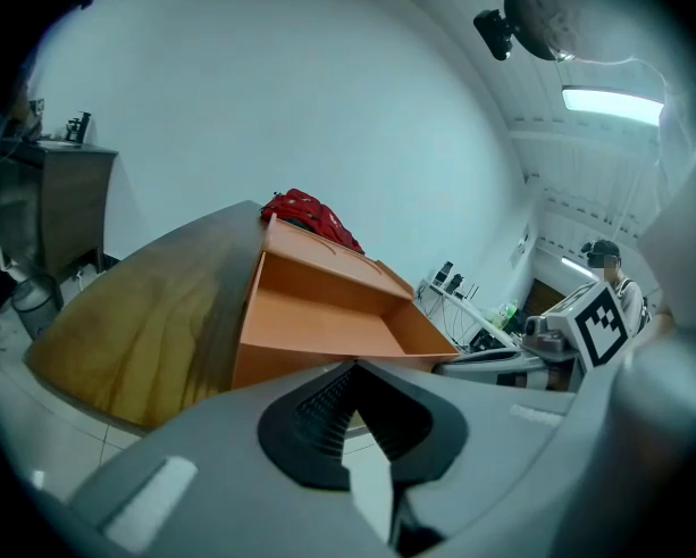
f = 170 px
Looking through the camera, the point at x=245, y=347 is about 8.7 cm away.
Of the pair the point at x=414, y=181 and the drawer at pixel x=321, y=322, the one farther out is the point at x=414, y=181.
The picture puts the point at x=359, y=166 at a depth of 89.0 cm.
